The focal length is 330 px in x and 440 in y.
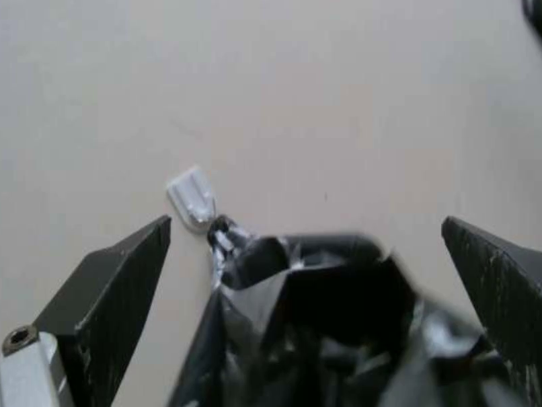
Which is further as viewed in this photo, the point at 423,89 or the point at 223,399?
the point at 423,89

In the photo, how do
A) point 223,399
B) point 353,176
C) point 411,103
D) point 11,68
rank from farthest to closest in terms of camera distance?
point 411,103 > point 353,176 > point 11,68 > point 223,399

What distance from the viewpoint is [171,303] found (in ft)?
0.974

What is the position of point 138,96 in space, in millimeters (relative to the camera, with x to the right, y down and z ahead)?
(-149, -90, 371)

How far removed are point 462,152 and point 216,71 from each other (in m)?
0.479

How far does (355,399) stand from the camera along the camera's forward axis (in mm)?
299

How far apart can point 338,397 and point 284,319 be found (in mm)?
74

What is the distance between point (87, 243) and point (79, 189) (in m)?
0.044

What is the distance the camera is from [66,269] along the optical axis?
283mm

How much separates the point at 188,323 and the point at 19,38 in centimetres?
28.5

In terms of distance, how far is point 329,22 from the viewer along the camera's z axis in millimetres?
547

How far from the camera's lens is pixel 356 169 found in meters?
0.468

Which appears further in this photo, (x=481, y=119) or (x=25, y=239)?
(x=481, y=119)

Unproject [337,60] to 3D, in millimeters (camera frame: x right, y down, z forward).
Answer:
(108, -172, 528)

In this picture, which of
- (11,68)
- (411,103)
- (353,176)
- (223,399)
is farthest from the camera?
(411,103)

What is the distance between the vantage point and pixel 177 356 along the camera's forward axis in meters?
0.284

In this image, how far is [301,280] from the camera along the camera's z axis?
31.9 cm

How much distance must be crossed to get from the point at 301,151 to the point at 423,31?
1.413 feet

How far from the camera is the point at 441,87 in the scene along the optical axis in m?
0.657

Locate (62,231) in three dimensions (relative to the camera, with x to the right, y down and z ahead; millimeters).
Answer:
(-188, 19, 295)

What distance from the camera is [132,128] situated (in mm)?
356

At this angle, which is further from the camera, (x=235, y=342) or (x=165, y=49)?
(x=165, y=49)

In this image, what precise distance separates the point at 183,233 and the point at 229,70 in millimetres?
188
